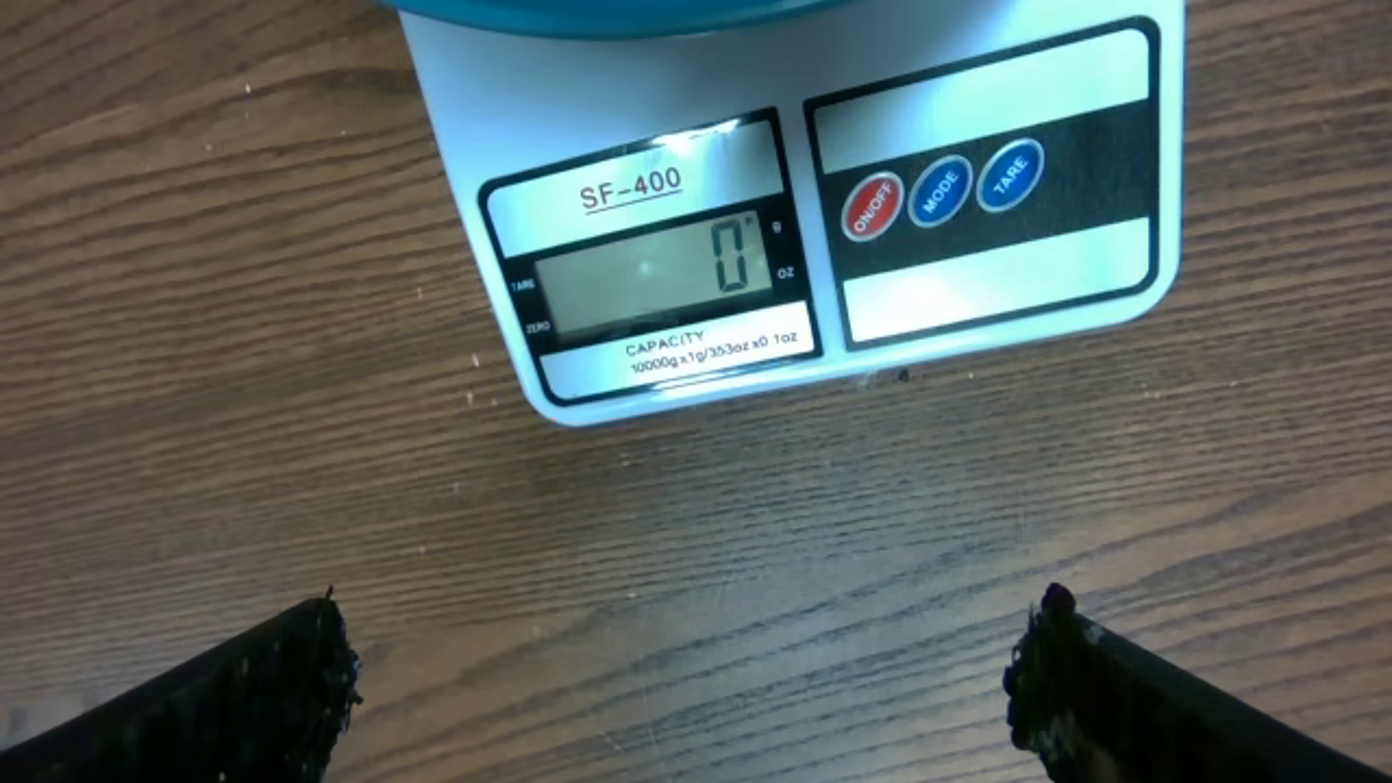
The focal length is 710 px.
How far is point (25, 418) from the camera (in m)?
0.211
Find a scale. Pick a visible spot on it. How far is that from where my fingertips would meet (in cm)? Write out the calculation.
Where the fingertips would meet: pixel (692, 643), depth ≈ 9.5 cm
Scale: pixel (849, 188), depth ≈ 15.1 cm
Ahead = object depth - fingertip depth = 15.1 - 9.5 = 5.6 cm
Right of the fingertips ≈ 3.3 cm
Down from the fingertips ≈ -7.8 cm
Distance = √(ahead² + right² + down²) = √(5.6² + 3.3² + (-7.8)²) = 10.2 cm
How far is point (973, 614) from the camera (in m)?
0.197
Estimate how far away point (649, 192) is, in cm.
15.4
